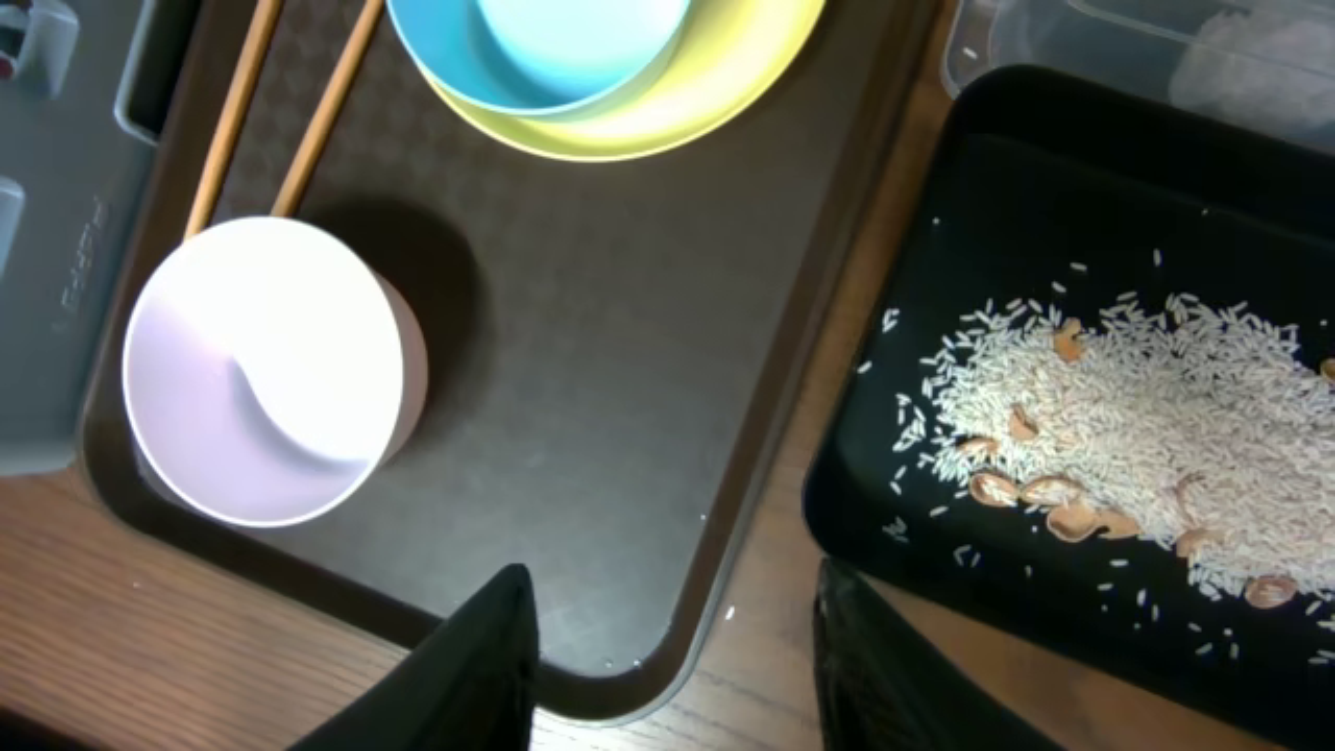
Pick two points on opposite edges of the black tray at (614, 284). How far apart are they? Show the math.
Real span: about 30.3 cm
Edges: (165, 147), (796, 377)
Apparent span = sqrt((796 - 165)^2 + (377 - 147)^2) = 672 px
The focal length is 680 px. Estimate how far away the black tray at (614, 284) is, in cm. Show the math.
Depth = focal length * real span / apparent span = 680 * 30.3 / 672 = 30.7 cm
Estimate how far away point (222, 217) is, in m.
0.312
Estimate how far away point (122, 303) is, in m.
0.308
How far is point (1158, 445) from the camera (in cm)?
25.9
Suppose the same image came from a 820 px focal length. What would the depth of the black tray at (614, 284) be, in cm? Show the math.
Depth = focal length * real span / apparent span = 820 * 30.3 / 672 = 37.0 cm
